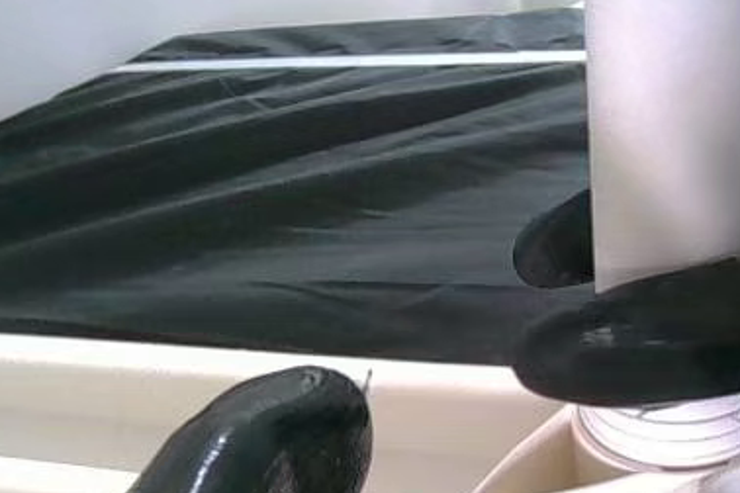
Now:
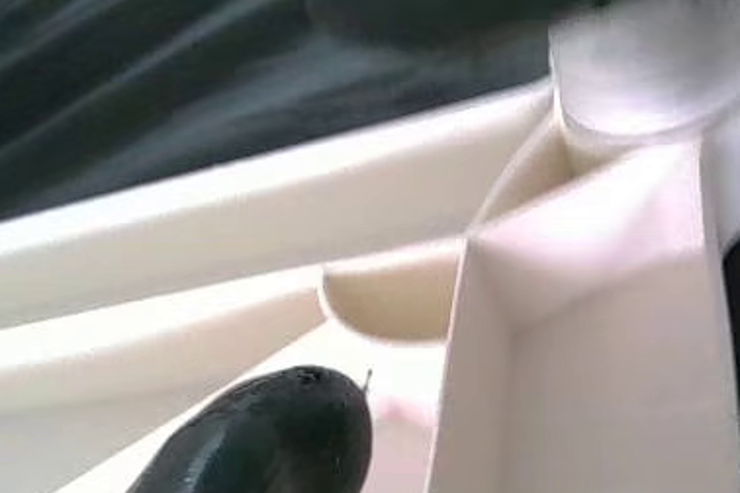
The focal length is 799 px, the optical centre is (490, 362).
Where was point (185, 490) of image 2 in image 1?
on the gripper
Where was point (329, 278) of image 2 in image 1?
out of view
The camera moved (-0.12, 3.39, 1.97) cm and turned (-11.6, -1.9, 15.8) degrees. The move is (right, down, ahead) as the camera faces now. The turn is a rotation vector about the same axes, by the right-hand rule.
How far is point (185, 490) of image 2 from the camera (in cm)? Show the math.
Same point in image 1: it moves with the camera, so can't triangulate
Depth by eye: about 6.6 cm
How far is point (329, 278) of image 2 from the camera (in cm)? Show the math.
Same point in image 1: out of view, so can't triangulate
Depth by eye: about 18.9 cm
